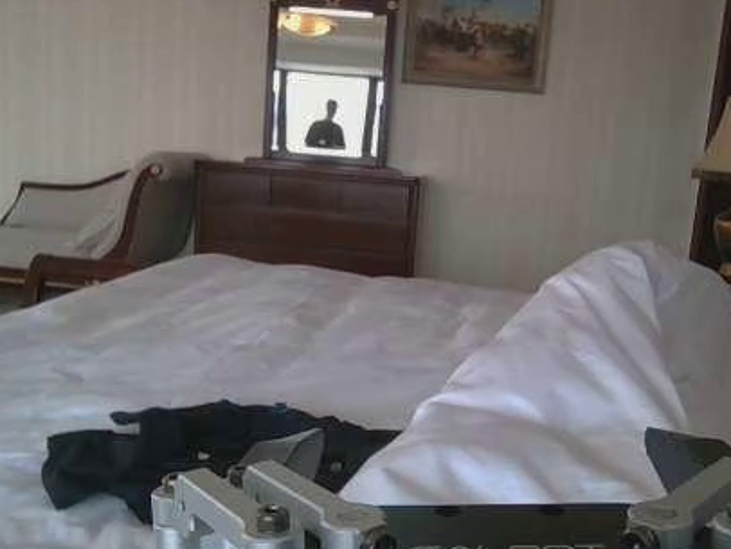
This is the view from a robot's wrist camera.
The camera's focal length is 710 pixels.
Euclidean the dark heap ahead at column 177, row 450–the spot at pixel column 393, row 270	2.88 metres
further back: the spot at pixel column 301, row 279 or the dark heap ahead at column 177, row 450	The spot at pixel column 301, row 279
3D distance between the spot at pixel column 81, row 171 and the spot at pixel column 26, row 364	3.46 metres
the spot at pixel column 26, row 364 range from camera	1.14 metres
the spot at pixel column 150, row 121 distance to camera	4.22 metres
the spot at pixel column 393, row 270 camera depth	3.67 metres
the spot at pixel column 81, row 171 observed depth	4.33 metres
